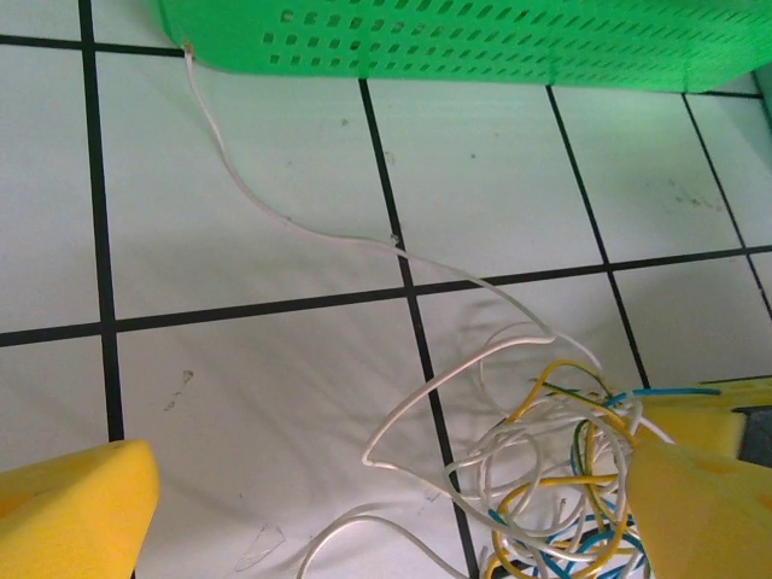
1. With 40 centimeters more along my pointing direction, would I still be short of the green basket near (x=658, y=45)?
nope
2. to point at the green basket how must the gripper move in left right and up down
right by 11.3 centimeters, up by 7.7 centimeters
